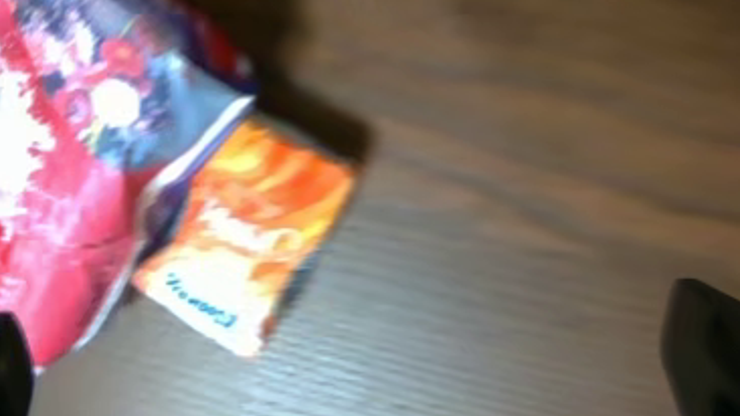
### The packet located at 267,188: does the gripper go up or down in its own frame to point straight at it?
Down.

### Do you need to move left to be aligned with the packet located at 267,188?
Yep.

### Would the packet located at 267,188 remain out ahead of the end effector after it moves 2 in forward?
Yep.

